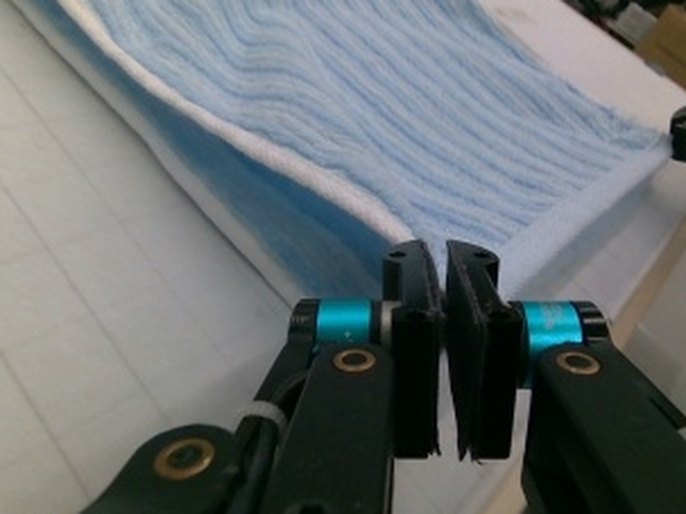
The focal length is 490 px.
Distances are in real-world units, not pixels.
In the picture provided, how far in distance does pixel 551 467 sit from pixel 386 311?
3.5cm

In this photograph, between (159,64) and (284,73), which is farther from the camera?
(284,73)

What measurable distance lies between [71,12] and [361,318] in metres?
0.173

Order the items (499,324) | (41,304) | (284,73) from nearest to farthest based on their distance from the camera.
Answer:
(499,324) → (41,304) → (284,73)

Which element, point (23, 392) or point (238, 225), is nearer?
point (23, 392)

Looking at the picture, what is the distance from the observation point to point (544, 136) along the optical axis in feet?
0.870

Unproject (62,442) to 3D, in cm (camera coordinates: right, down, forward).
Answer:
(-5.7, 3.8, 10.4)

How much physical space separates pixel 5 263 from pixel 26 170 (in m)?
0.034

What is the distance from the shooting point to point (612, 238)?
9.19 inches

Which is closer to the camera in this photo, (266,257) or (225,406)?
(225,406)

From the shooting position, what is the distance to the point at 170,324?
5.11 inches

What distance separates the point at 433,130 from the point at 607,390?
194 mm

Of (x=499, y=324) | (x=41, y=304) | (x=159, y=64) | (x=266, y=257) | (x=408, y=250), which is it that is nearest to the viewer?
(x=499, y=324)

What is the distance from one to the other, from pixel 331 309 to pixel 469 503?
0.074m

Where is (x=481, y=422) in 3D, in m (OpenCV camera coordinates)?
(0.022, 0.027, 0.078)

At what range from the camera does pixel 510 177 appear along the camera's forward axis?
230mm

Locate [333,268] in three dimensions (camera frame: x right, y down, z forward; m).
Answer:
(-0.002, 0.004, 0.151)

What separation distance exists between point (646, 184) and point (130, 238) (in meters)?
0.297

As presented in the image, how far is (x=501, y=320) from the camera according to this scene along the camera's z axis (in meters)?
0.075

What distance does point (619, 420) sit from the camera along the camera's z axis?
56 millimetres

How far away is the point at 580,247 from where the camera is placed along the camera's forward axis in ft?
0.718

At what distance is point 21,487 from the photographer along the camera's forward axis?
0.320ft

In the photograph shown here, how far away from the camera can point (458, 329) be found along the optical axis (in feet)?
0.283
